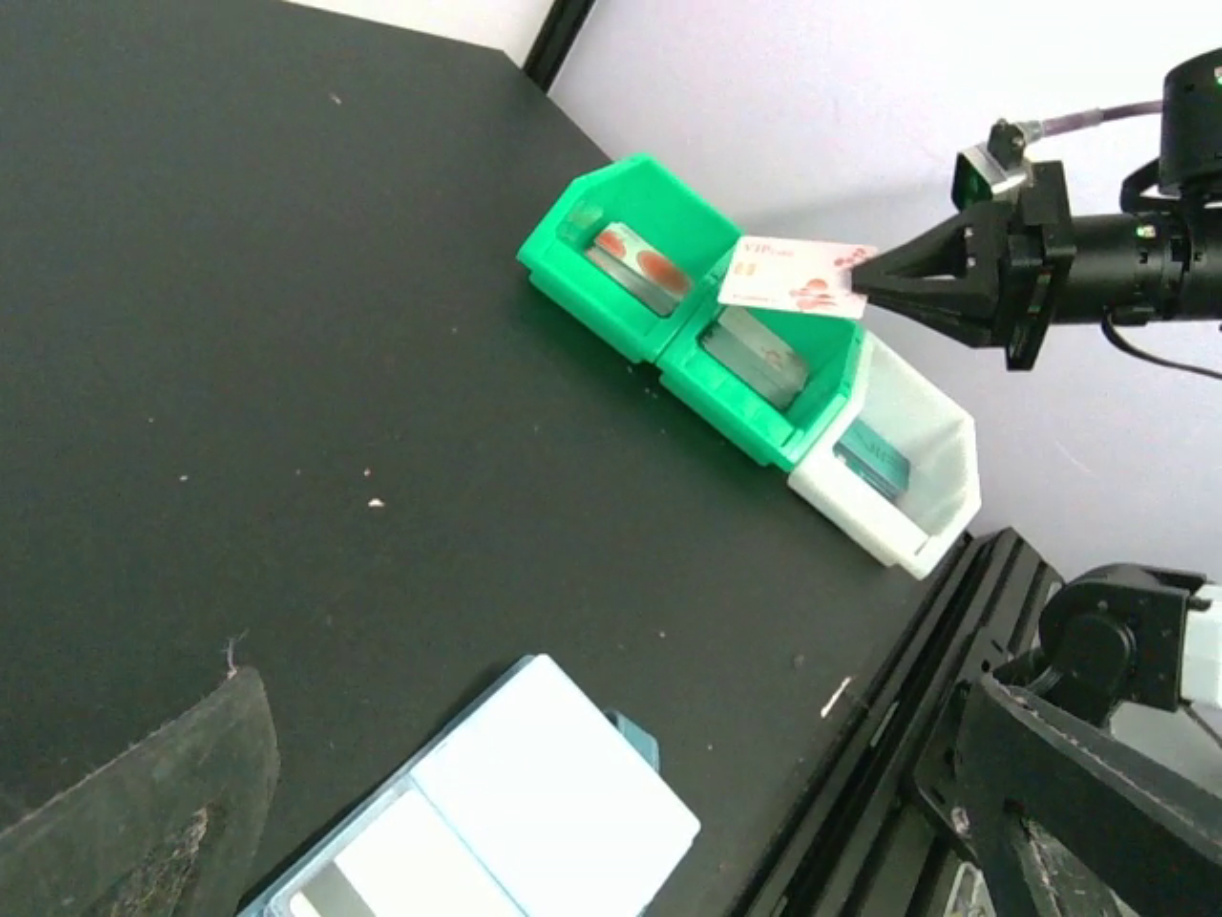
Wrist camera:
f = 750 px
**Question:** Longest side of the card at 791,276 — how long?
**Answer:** 7 cm or so.

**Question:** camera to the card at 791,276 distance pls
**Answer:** 45 cm, roughly.

